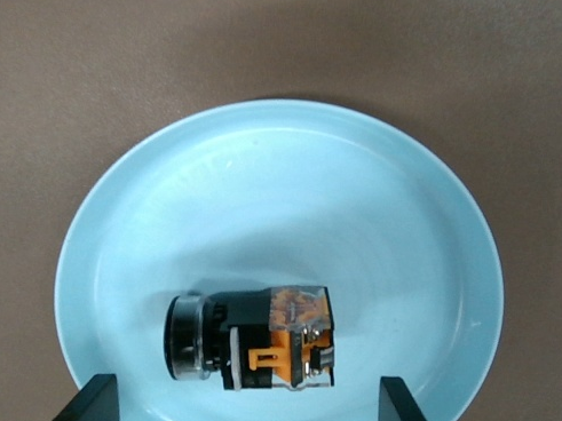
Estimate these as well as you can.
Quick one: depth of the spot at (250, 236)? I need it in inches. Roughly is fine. Roughly 7 inches.
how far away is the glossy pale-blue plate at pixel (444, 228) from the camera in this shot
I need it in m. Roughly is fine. Roughly 0.18 meters.
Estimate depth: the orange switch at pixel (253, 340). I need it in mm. Roughly 166 millimeters.
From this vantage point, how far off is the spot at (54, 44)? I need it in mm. Roughly 171 millimeters.
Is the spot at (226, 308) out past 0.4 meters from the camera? No.
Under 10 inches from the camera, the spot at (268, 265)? Yes.
